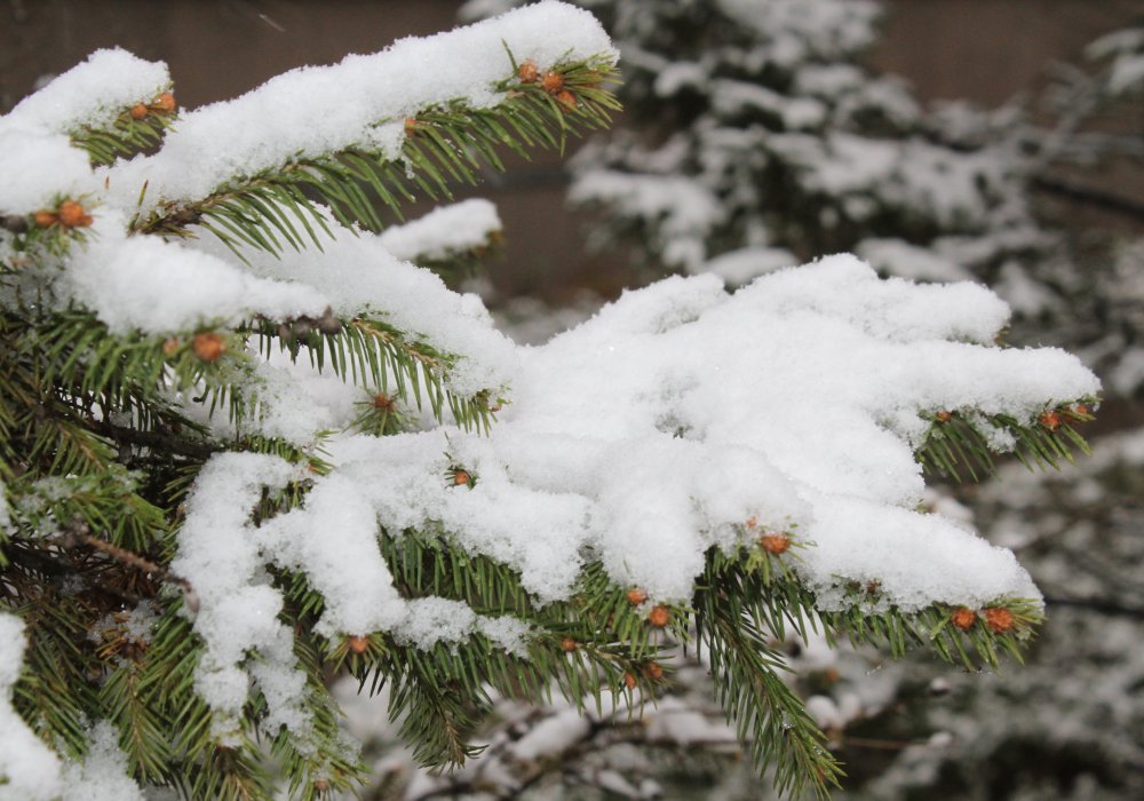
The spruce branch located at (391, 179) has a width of 34 mm.
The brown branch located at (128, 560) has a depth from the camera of 356 mm.
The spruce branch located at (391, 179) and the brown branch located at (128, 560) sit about 150 mm from each other.
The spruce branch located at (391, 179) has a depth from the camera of 388 mm.
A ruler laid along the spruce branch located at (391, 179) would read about 170 mm.
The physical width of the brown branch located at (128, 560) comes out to 5 mm.
